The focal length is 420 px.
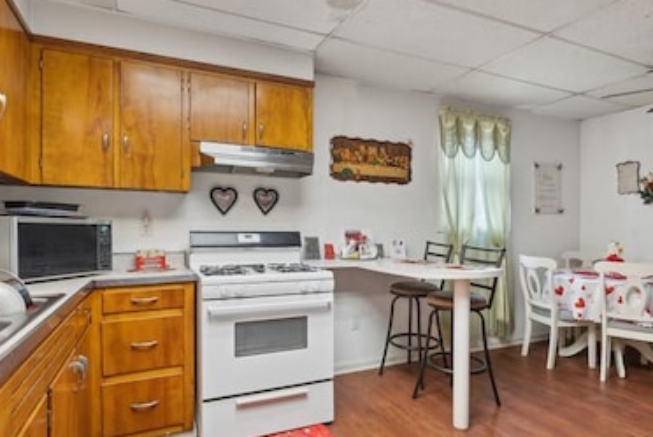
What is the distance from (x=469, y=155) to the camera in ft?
12.9

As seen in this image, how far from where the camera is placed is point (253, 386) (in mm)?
2315

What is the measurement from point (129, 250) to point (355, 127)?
2.00m

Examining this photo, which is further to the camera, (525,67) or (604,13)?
(525,67)

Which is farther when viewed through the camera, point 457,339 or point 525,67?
point 525,67

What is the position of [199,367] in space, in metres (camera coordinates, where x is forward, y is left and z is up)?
(2.31, 0.70, -0.83)

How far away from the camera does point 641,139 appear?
162 inches

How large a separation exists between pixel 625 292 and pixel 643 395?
0.72m

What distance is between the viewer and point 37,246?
204cm

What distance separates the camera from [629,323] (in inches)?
126

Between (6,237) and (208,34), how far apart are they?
1.62m

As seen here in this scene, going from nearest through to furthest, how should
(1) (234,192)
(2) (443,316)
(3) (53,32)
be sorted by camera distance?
(3) (53,32), (1) (234,192), (2) (443,316)

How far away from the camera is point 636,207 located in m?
4.15

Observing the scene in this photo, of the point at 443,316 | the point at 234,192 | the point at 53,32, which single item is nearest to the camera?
the point at 53,32

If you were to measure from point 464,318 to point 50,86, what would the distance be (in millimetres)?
2643

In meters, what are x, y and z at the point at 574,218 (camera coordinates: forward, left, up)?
(4.67, -2.79, 0.00)

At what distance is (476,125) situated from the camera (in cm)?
397

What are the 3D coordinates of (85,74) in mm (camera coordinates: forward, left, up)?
(2383, 1358, 808)

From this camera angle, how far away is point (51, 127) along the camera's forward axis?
7.57 ft

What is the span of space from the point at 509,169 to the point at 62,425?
160 inches

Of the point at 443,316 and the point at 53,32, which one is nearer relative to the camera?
the point at 53,32

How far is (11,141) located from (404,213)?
282 cm

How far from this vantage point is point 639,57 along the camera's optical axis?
2.93 m
